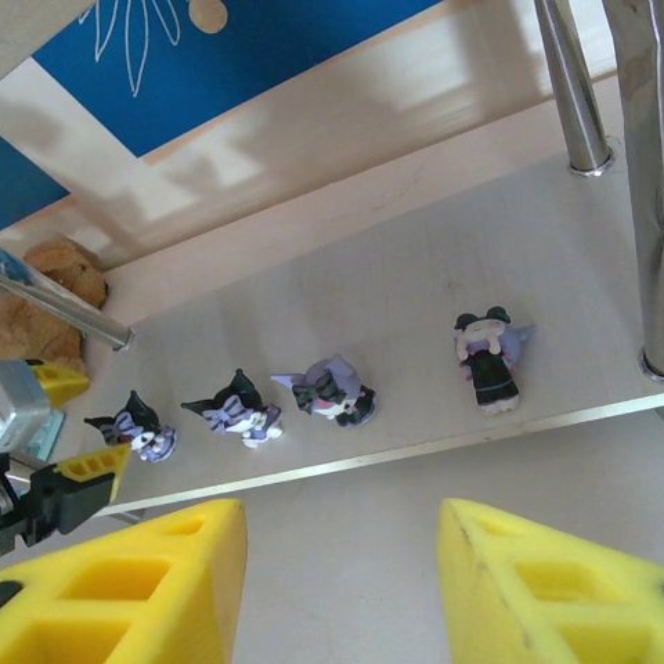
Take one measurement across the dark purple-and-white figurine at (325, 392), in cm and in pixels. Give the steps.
True span ≈ 3.9 cm
Endpoints: (305, 411), (352, 368)
Span in the image = sqrt((352 - 305)^2 + (411 - 368)^2) = 64 px
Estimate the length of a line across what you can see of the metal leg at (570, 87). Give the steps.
True span ≈ 2.1 cm
Endpoints: (553, 91), (589, 83)
Span in the image = sqrt((589 - 553)^2 + (91 - 83)^2) = 37 px
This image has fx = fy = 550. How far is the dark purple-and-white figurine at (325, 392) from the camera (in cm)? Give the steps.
Distance from the camera = focal length * true span / span in the image = 550 * 3.9 / 64 = 33.5 cm
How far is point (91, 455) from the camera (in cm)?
37.0
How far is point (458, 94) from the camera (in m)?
0.536
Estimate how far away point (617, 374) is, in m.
0.289
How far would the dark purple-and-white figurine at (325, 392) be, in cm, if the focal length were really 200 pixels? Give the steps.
Distance from the camera = focal length * true span / span in the image = 200 * 3.9 / 64 = 12.2 cm
